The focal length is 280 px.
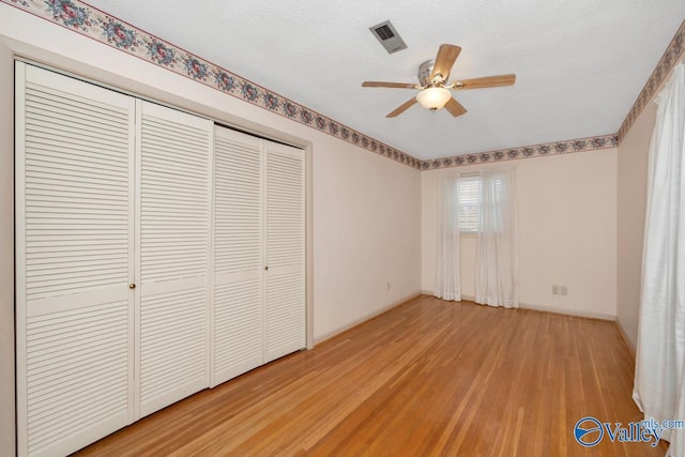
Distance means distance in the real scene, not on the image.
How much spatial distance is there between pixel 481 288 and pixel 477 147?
2.39m

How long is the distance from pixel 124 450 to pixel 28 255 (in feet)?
4.14

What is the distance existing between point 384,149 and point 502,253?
262cm

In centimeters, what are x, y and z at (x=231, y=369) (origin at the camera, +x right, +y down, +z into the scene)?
(-96, 123, 247)

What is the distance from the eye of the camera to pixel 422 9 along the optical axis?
1677 millimetres

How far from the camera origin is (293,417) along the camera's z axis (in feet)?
6.60

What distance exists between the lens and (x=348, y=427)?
1914 mm

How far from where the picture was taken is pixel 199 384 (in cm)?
226

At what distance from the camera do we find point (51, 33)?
1.56 meters

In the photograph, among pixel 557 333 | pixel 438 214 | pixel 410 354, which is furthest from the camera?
pixel 438 214

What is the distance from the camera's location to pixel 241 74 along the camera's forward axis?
245 centimetres

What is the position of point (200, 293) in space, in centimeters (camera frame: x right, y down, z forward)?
(-112, 52, 225)

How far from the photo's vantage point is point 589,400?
2189mm

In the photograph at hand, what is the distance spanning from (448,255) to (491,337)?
1.99m

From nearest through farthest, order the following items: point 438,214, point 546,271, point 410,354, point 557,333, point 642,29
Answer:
1. point 642,29
2. point 410,354
3. point 557,333
4. point 546,271
5. point 438,214

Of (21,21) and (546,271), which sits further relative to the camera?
(546,271)

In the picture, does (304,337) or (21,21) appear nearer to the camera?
(21,21)

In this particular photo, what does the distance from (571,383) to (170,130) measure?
381cm

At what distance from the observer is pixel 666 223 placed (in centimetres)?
186

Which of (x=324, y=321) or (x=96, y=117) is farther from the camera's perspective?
(x=324, y=321)

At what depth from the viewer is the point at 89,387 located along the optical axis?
1.71 meters

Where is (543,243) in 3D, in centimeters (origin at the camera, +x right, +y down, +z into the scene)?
(317, 24, 450)

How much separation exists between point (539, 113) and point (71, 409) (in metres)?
4.81
